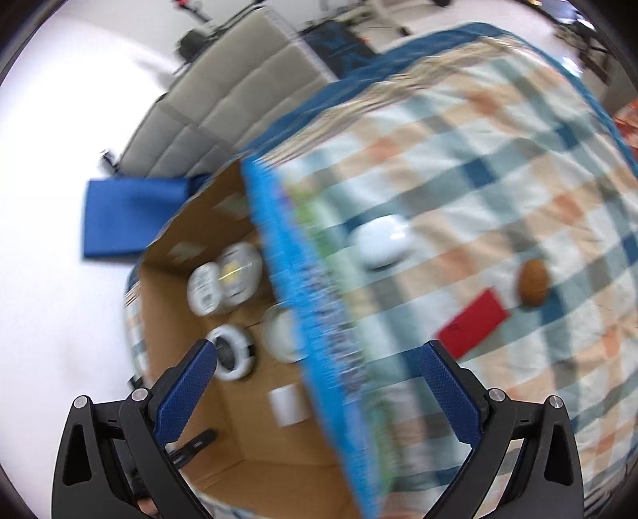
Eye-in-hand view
Tell me the distance from the viewpoint to the spot at pixel (207, 456). In inches, please.
9.8 inches
Could you figure out which of the spot at pixel (334, 220) and the spot at pixel (408, 254) is farther away?
the spot at pixel (334, 220)
Please tell me the depth of the spot at pixel (388, 385) as seen from the camera. In inches, please.
8.8 inches
the depth at the spot at pixel (375, 235)? In inches, please.
9.2 inches
The spot at pixel (233, 81) is how far from the camera? In inches, please.
19.9 inches
what is distance of the spot at pixel (380, 87) to the camera
In inches, please.
9.6 inches
Between the spot at pixel (408, 254) and the spot at pixel (388, 385), what's the distance? In inches, please.
5.3 inches
